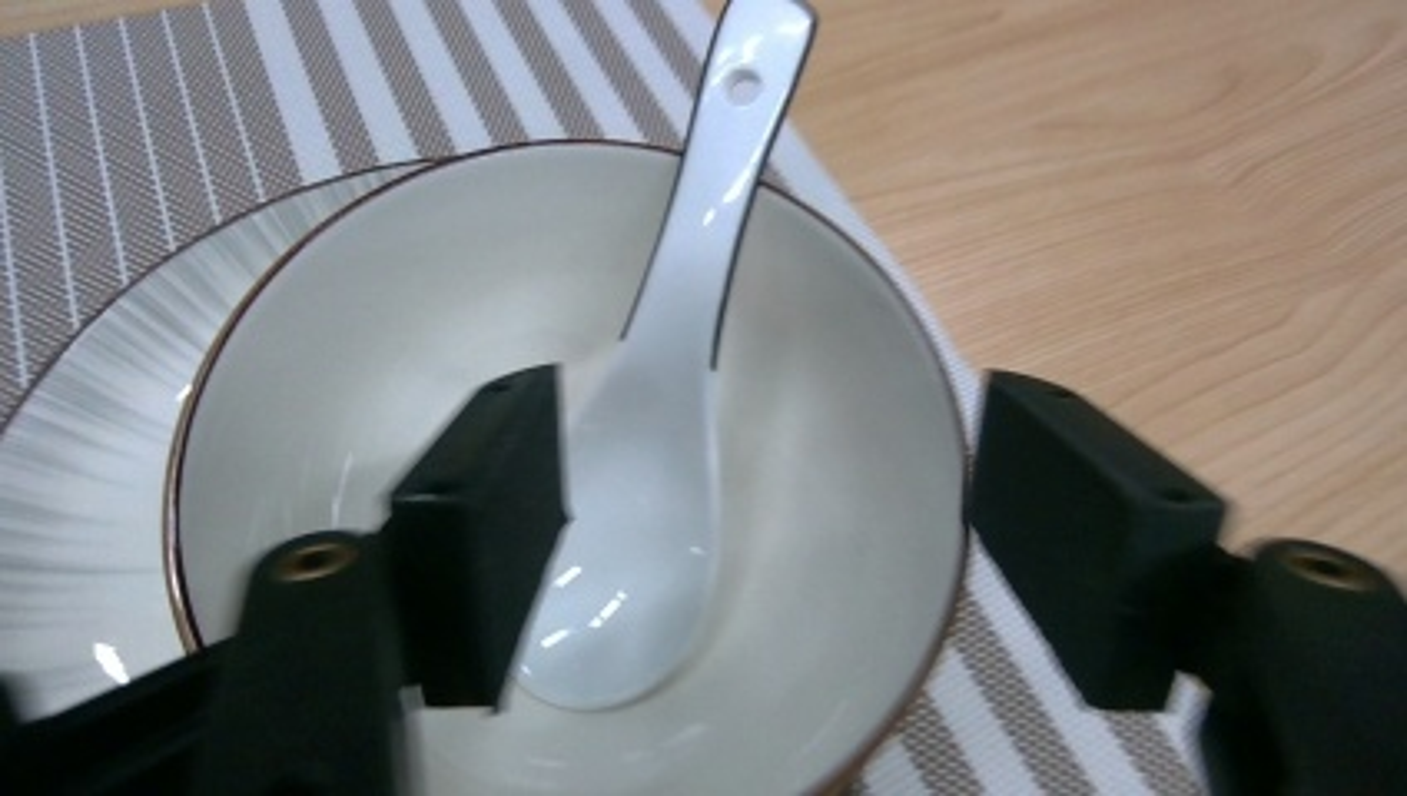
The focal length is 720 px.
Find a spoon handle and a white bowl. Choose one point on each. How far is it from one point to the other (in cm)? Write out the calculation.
Spoon handle: at (764, 34), depth ≈ 12.5 cm
White bowl: at (466, 280), depth ≈ 13.8 cm
Offset across the image ≈ 7.0 cm
Depth offset = 13.8 - 12.5 = 1.3 cm
Distance = sqrt(offset across the image^2 + depth offset^2) = sqrt(7.0^2 + 1.3^2) = 7.1 cm
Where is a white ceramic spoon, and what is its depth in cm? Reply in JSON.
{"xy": [622, 601], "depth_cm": 14.1}
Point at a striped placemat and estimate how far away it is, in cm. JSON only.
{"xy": [184, 111], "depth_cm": 22.3}
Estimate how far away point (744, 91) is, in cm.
12.7
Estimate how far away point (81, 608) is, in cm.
14.0
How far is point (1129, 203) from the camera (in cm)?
23.9
